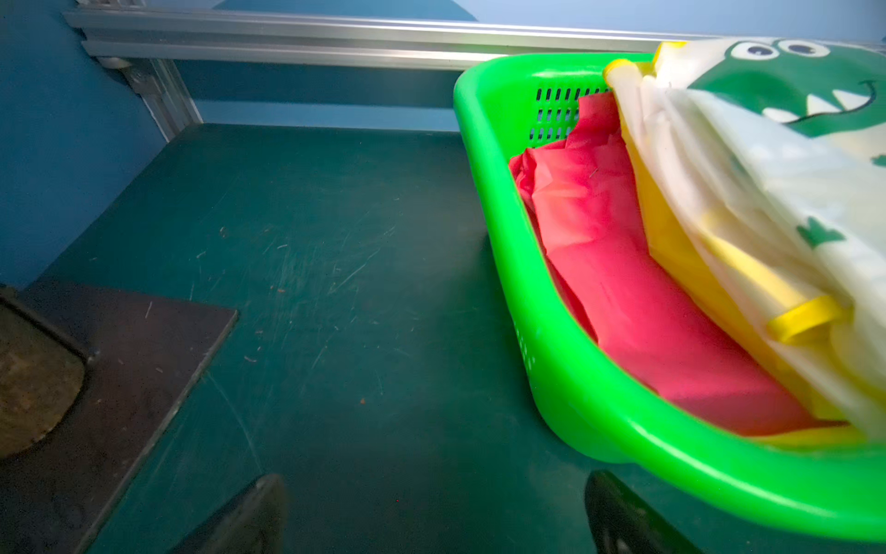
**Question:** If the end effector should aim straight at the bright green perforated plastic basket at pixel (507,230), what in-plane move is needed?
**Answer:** 0.9 inches right, 2.2 inches up

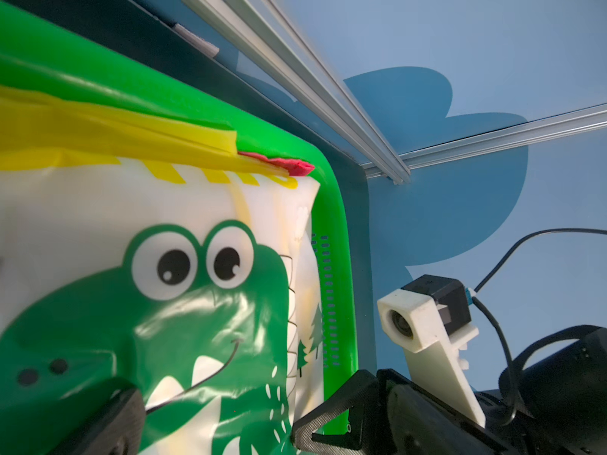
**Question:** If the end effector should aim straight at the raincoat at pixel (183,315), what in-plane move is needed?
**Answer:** 1.4 inches left, 0.6 inches up

